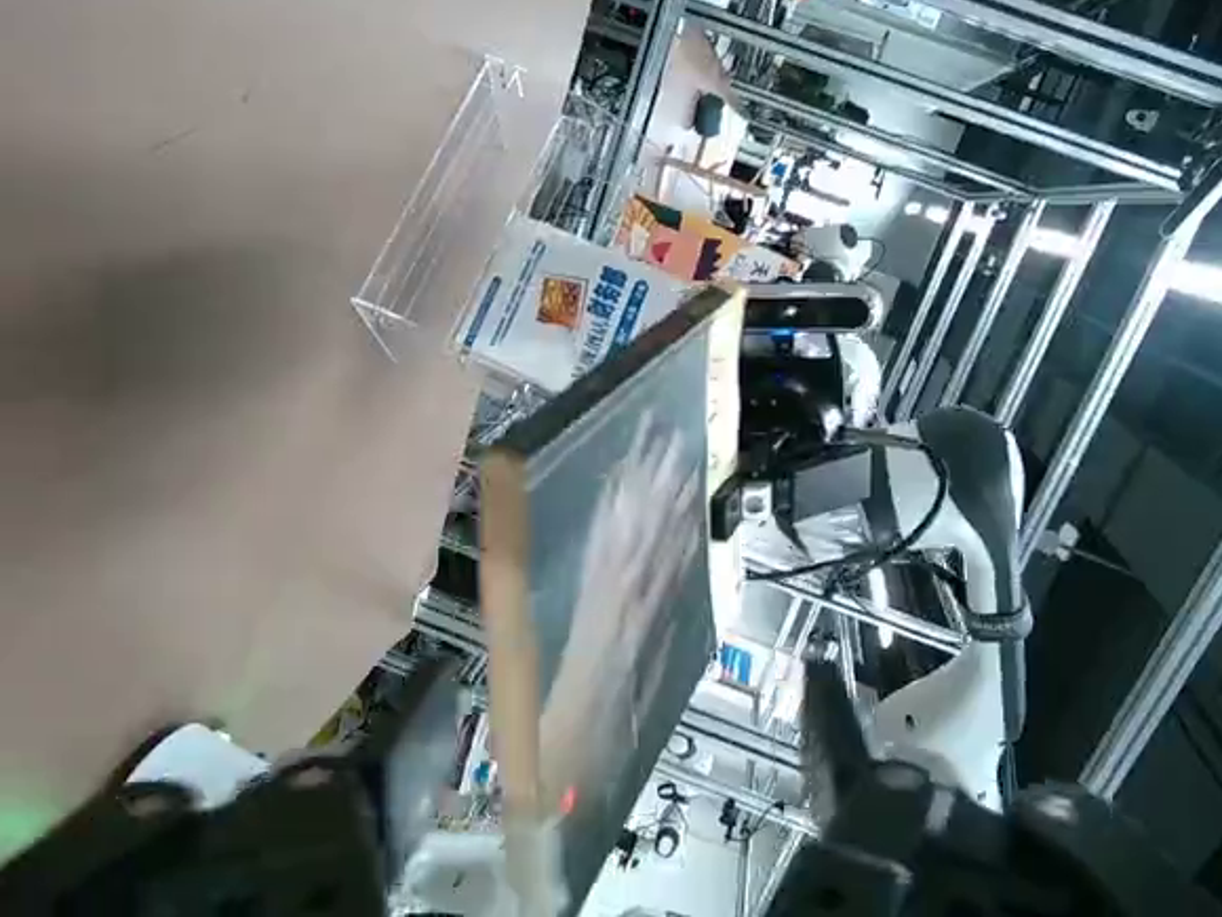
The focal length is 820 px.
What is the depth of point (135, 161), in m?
0.469
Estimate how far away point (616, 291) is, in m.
0.882
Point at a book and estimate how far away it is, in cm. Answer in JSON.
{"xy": [601, 568], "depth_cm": 25.0}
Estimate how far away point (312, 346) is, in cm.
74.1
